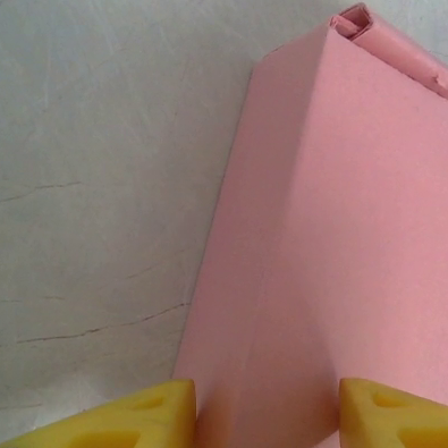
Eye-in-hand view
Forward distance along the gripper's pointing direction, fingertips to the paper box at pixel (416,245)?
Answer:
The paper box at pixel (416,245) is 2.2 cm ahead.
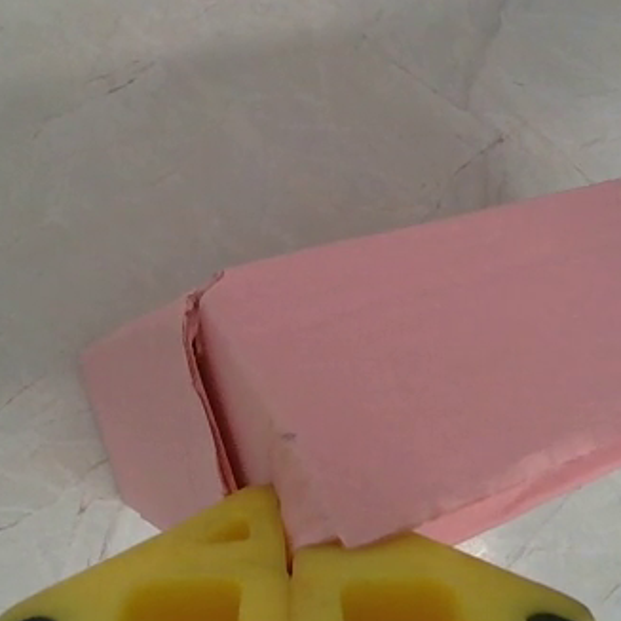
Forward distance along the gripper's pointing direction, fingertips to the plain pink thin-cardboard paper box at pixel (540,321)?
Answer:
The plain pink thin-cardboard paper box at pixel (540,321) is 2.3 cm ahead.
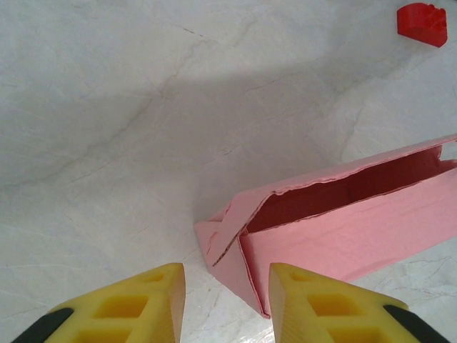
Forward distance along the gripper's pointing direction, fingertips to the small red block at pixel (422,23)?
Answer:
The small red block at pixel (422,23) is 28.5 cm ahead.
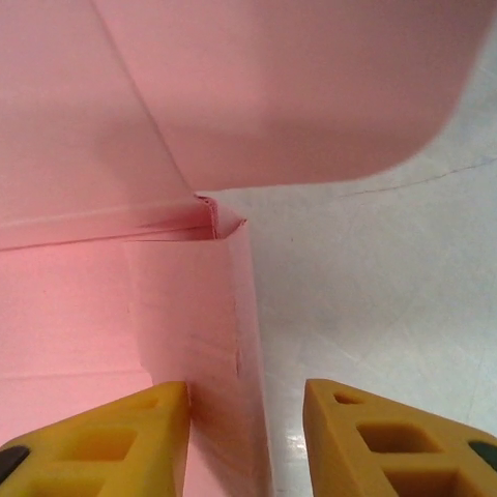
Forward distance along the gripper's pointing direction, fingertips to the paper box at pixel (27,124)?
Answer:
The paper box at pixel (27,124) is 5.7 cm ahead.
